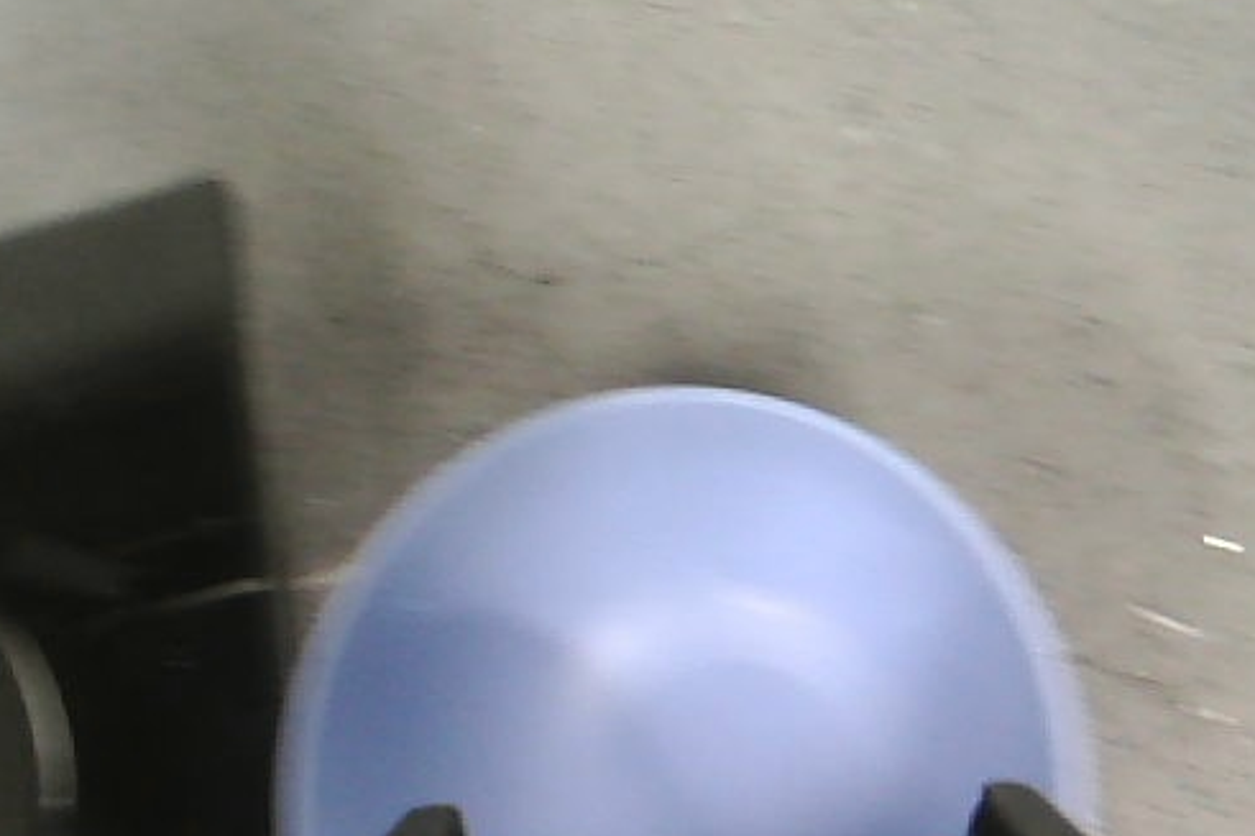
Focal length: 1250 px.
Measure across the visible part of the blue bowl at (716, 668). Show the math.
True size ~ 15.8 cm
Edges: (279, 787), (1092, 787)
Size in pixels = 1092 - 279 = 813 px
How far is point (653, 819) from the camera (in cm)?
29.9
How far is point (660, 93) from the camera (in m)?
0.364
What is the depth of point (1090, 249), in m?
0.325
